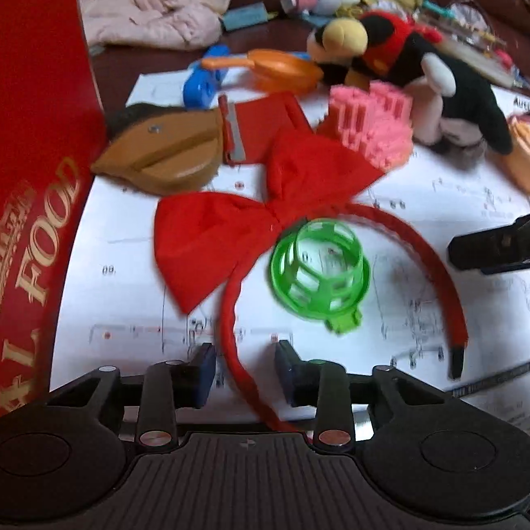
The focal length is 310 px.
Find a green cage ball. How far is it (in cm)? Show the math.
Position in the image: (320, 271)
Endpoints: (273, 248), (367, 291)
Span in the image = √((367 - 273)² + (291 - 248)²) = 103 px
Physical span ≈ 6.6 cm
Depth = focal length · physical span / span in the image = 310 · 6.6 / 103 = 19.9 cm
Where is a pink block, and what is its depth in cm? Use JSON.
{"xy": [372, 122], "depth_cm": 20.9}
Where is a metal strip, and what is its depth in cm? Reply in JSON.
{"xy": [235, 134], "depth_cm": 24.8}
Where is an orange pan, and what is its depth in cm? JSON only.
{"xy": [274, 73], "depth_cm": 26.6}
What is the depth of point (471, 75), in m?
0.17
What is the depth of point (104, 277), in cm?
19.7
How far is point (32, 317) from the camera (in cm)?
15.7
